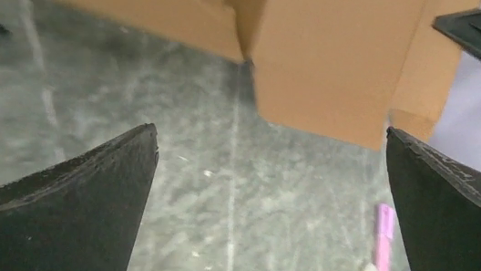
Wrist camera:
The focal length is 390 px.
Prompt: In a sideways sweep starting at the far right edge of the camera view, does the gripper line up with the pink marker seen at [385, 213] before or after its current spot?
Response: Before.

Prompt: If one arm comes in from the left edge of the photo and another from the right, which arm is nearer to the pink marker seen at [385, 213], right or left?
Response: Right.

